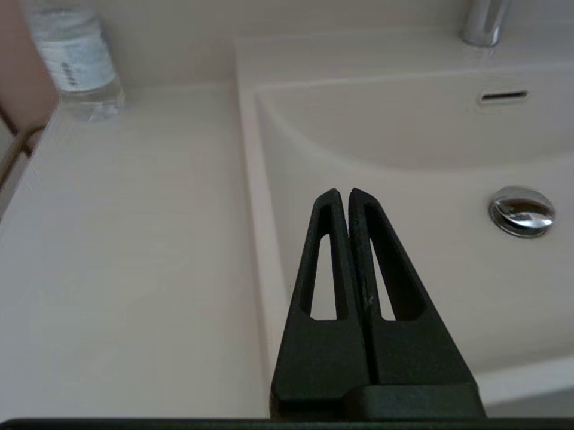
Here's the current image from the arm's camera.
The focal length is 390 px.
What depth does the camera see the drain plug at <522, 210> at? 41.1 cm
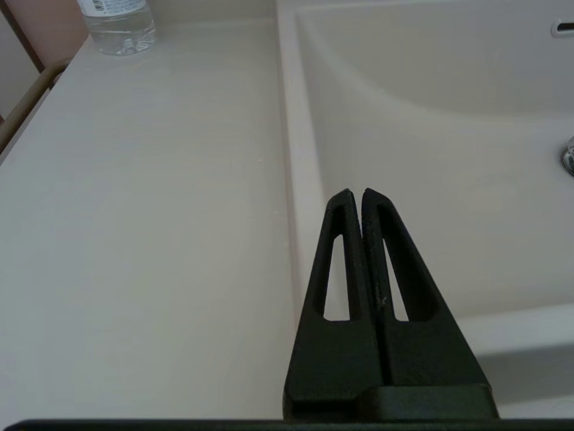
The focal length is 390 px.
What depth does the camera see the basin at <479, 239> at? 29.5 cm
